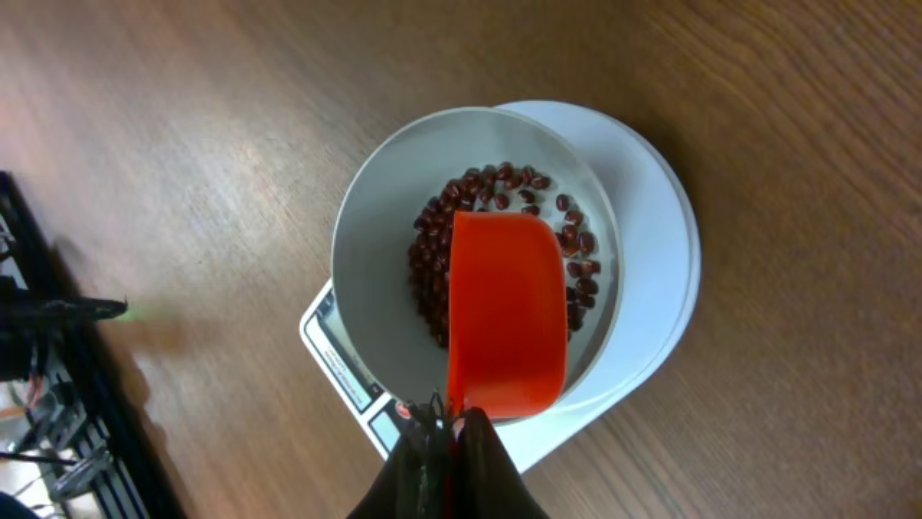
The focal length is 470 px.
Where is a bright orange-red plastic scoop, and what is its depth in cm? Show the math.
Pixel: (507, 289)
Edge pixels: (449, 314), (564, 316)
Size in the image = √((564 - 449)² + (316 - 314)²) = 115 px
Actual size ≈ 2.9 cm
Distance from the camera = focal length × actual size / size in the image = 470 × 2.9 / 115 = 11.9 cm
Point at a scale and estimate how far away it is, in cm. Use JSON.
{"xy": [654, 215], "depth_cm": 19.1}
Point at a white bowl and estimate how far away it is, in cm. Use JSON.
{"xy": [458, 139], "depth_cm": 19.6}
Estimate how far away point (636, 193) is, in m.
0.193
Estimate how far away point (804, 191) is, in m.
0.201
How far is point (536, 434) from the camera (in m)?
0.231
